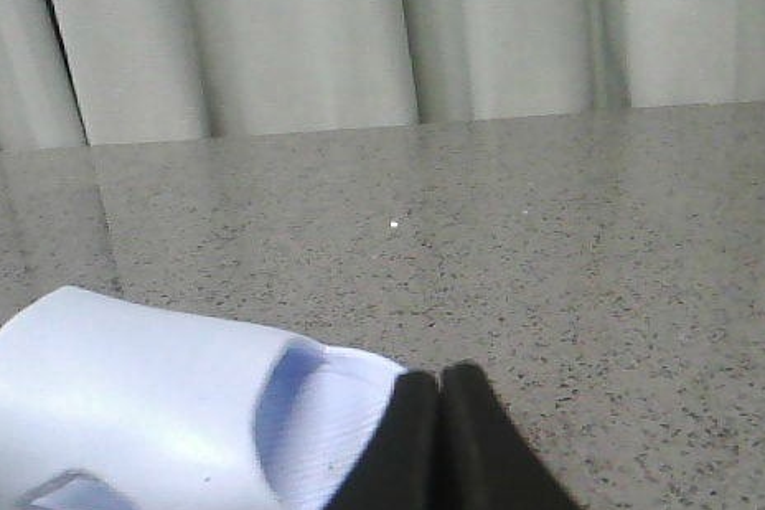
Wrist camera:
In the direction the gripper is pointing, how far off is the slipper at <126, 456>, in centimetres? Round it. 7 centimetres
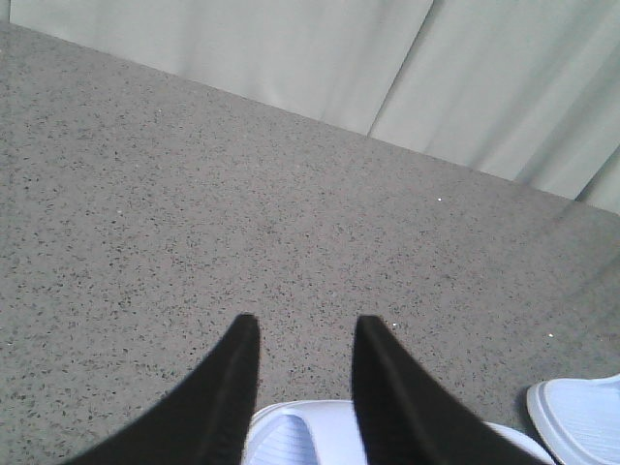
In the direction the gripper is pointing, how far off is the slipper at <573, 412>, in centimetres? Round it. 20 centimetres
